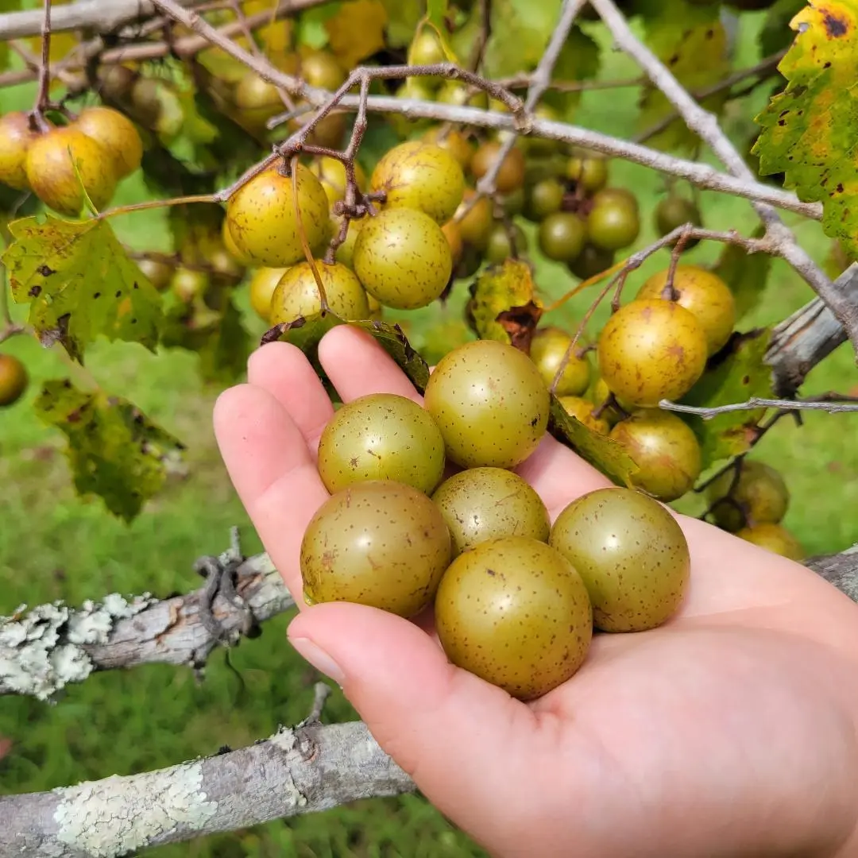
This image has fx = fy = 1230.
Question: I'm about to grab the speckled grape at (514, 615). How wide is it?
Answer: 3.1cm

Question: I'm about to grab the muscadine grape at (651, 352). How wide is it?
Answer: 2.4cm

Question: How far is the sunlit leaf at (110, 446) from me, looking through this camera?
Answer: 33.3cm

